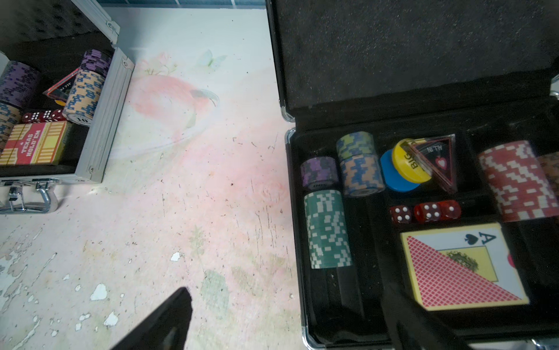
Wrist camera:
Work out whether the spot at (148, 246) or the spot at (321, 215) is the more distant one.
spot at (148, 246)
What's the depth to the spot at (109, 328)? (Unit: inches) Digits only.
8.9
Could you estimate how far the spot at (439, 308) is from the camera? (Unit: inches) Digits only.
6.9
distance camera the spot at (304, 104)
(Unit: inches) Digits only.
9.3
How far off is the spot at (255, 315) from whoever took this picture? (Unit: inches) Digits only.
8.4
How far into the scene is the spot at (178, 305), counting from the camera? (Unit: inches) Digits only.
3.3
